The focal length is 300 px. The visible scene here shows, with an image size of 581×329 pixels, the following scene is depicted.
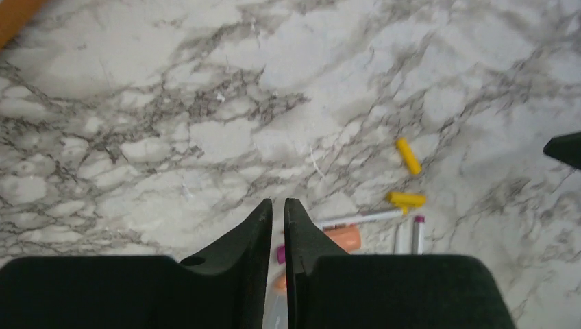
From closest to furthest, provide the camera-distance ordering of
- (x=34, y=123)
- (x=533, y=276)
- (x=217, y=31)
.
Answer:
(x=34, y=123)
(x=217, y=31)
(x=533, y=276)

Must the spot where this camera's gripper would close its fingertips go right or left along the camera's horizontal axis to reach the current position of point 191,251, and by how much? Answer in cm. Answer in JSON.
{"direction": "left", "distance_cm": 8.2}

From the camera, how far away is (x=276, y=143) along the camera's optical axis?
11.63 inches

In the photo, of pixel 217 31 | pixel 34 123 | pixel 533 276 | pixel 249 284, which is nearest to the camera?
pixel 249 284

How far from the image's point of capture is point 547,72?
42.0 centimetres

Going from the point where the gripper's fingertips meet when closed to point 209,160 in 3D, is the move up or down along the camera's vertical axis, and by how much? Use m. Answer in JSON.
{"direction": "up", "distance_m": 0.025}

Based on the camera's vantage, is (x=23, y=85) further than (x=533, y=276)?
No

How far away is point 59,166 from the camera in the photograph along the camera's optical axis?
0.242m

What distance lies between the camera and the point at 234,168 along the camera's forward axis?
0.280 meters

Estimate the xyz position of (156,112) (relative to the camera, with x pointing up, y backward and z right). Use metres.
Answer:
(0.051, -0.270, -0.125)

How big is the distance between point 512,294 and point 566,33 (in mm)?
397

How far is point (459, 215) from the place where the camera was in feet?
1.114

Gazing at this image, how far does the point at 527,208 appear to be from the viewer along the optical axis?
0.368m

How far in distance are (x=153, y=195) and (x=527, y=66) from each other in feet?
1.651

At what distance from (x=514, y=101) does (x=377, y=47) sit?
20.8 cm

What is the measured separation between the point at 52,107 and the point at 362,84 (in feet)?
0.973

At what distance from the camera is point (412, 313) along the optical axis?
1.20 inches

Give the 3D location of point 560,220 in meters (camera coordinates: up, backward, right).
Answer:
(-0.067, -0.380, 0.346)

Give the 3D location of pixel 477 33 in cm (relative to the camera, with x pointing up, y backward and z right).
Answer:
(18.1, -39.6, 24.8)

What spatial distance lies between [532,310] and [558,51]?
14.46 inches

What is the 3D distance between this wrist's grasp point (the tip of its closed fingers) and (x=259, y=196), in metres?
0.136

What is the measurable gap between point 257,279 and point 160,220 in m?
0.187

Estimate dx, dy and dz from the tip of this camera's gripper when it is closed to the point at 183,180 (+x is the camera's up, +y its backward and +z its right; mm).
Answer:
(7, -117, -91)

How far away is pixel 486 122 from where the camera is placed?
14.72 inches

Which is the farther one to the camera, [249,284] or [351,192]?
[351,192]

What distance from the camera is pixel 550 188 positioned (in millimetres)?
385

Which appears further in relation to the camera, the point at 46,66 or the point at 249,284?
the point at 46,66
